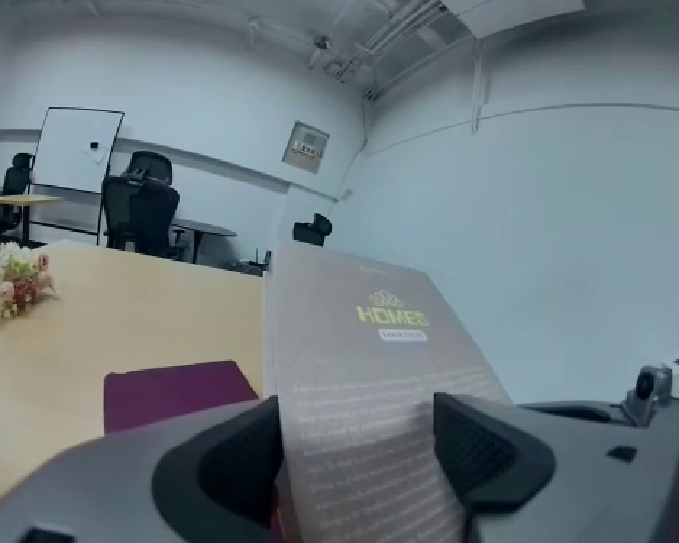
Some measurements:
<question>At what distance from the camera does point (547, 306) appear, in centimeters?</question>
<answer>about 71.8 cm</answer>
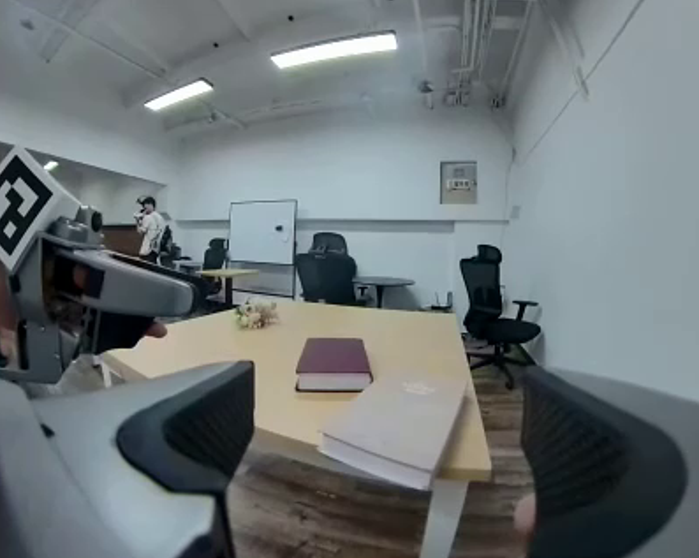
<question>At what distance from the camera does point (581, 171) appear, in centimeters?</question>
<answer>about 119.8 cm</answer>
